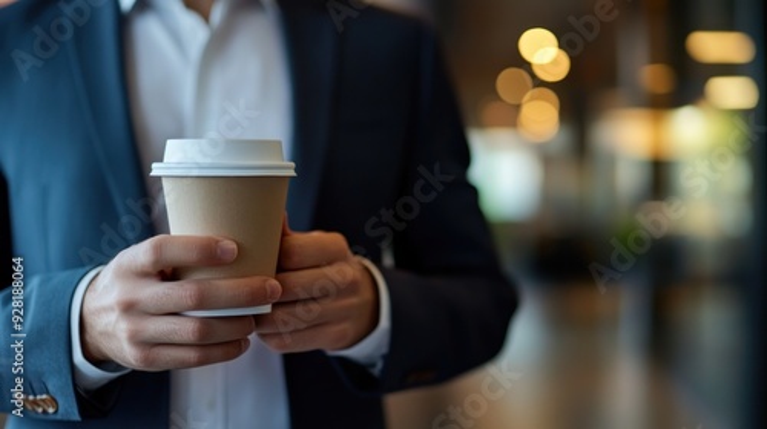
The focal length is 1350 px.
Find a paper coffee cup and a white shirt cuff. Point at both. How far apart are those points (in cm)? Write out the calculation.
Paper coffee cup: pixel (227, 203), depth ~ 84.7 cm
White shirt cuff: pixel (79, 360), depth ~ 95.5 cm
Offset across the image ~ 16.2 cm
Depth offset = 95.5 - 84.7 = 10.8 cm
Total distance = sqrt(offset across the image**2 + depth offset**2) = sqrt(16.2**2 + 10.8**2) = 19.5 cm
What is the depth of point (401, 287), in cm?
108.4
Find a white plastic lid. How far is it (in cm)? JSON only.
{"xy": [223, 158], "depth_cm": 84.4}
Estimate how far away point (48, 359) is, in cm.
96.3
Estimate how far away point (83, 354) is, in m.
0.954
